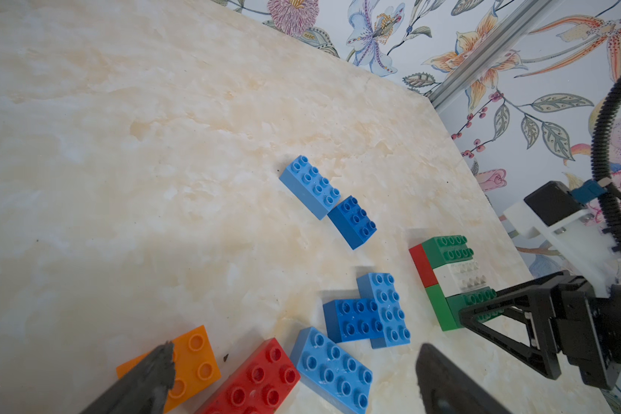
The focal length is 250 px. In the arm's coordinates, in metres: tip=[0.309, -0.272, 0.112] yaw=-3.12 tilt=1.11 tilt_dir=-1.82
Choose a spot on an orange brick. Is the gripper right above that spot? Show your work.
Orange brick: pixel (194, 363)
Where the gripper would land: (232, 373)
Gap right in the image ≈ -0.024 m
Gap up in the image ≈ 0.004 m
Image right, in the arm's axes = (cos(yaw), sin(yaw)) = (cos(-3.12), sin(-3.12)) = (-1.000, -0.022)
Image up, in the arm's axes = (-sin(yaw), cos(yaw)) = (0.022, -1.000)
Move = gap right · image right + gap up · image up = -0.024 · (-1.000, -0.022) + 0.004 · (0.022, -1.000) = (0.024, -0.003) m
New position = tip + move = (0.309, -0.272) + (0.024, -0.003) = (0.333, -0.275) m
Distance to move = √(0.024² + (-0.003)²) = 0.024 m
Lined up (within 0.02 m)? 0.024 ≥ 0.02, so no
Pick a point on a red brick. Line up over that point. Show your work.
Red brick: pixel (247, 390)
Where the gripper would land: (232, 373)
Gap right in the image ≈ 0.010 m
Gap up in the image ≈ -0.008 m
Image right, in the arm's axes = (cos(yaw), sin(yaw)) = (cos(-3.12), sin(-3.12)) = (-1.000, -0.022)
Image up, in the arm's axes = (-sin(yaw), cos(yaw)) = (0.022, -1.000)
Move = gap right · image right + gap up · image up = 0.010 · (-1.000, -0.022) + (-0.008) · (0.022, -1.000) = (-0.010, 0.008) m
New position = tip + move = (0.309, -0.272) + (-0.010, 0.008) = (0.299, -0.264) m
Distance to move = √((-0.010)² + 0.008²) = 0.013 m
Lined up already (within 0.02 m)? 0.013 < 0.02, so yes
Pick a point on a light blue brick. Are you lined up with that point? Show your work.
Light blue brick: pixel (330, 373)
Where the gripper would land: (232, 373)
Gap right in the image ≈ 0.070 m
Gap up in the image ≈ 0.001 m
Image right, in the arm's axes = (cos(yaw), sin(yaw)) = (cos(-3.12), sin(-3.12)) = (-1.000, -0.022)
Image up, in the arm's axes = (-sin(yaw), cos(yaw)) = (0.022, -1.000)
Move = gap right · image right + gap up · image up = 0.070 · (-1.000, -0.022) + 0.001 · (0.022, -1.000) = (-0.070, -0.003) m
New position = tip + move = (0.309, -0.272) + (-0.070, -0.003) = (0.239, -0.275) m
Distance to move = √((-0.070)² + (-0.003)²) = 0.070 m
Lined up (within 0.02 m)? 0.070 ≥ 0.02, so no
